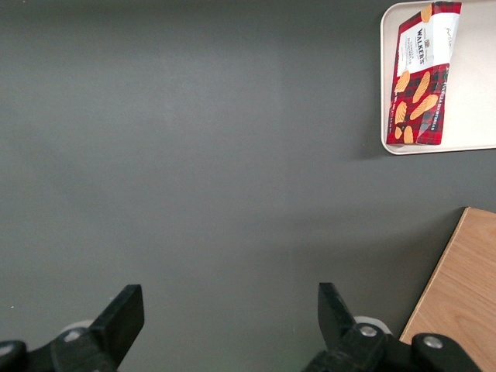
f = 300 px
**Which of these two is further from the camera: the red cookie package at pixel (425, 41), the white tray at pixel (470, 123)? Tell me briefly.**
The white tray sits farther back.

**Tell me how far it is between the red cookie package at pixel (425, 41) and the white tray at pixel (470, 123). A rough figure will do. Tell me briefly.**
198 mm

